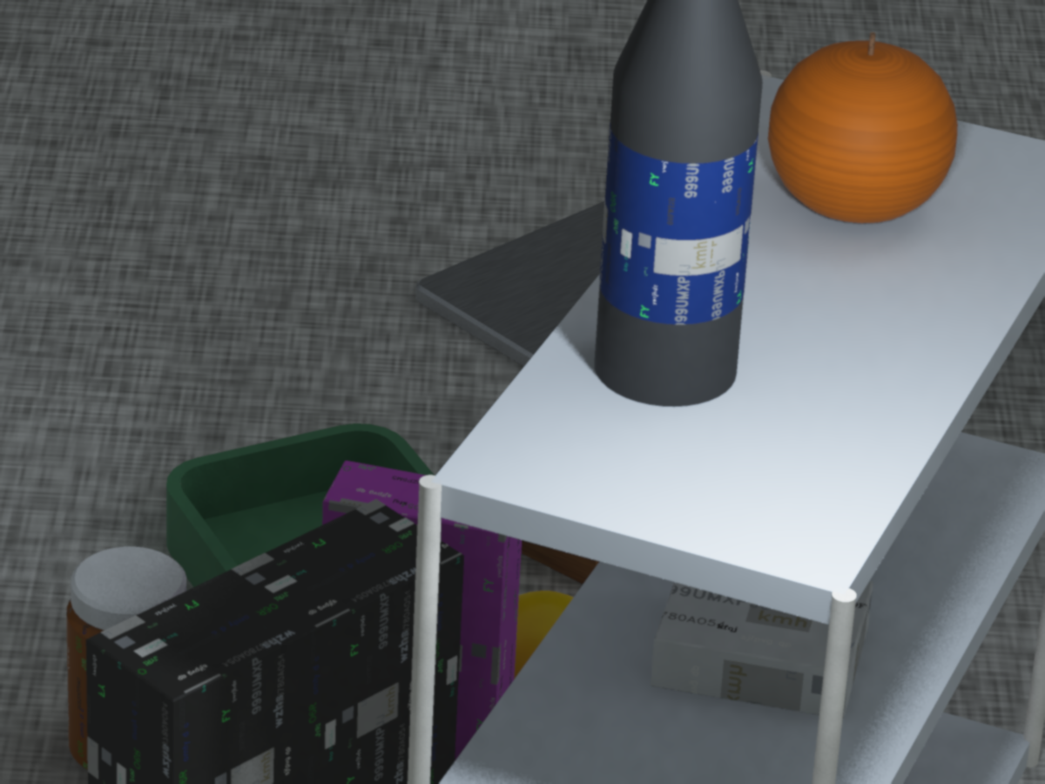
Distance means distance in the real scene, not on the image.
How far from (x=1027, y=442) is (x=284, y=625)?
2.193 feet

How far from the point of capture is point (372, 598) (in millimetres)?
1777

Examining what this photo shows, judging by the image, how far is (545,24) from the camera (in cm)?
270.6

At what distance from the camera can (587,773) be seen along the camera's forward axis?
1714mm

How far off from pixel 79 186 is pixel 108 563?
0.573 m

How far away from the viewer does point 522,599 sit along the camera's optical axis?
202.8 centimetres

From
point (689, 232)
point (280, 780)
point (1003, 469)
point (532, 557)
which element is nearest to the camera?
point (689, 232)

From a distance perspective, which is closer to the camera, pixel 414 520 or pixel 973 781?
pixel 414 520

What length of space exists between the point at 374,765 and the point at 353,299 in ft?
1.991

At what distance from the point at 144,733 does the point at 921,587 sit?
36.9cm

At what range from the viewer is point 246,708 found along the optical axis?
1.745m

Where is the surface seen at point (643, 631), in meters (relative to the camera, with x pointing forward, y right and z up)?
(1.803, 0.054, -0.108)

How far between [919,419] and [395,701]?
30.8cm

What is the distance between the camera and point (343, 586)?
1.784m

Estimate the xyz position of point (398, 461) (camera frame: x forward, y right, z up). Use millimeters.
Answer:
(2188, -68, -38)

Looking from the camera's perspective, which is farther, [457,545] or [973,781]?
[973,781]

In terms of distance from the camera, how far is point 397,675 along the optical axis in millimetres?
1813

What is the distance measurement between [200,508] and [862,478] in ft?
2.123

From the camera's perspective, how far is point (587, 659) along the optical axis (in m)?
1.784

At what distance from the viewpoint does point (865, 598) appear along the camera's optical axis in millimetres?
1788

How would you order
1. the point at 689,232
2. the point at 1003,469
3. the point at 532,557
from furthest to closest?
1. the point at 532,557
2. the point at 1003,469
3. the point at 689,232

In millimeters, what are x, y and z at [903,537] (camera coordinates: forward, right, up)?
(1878, 179, -68)
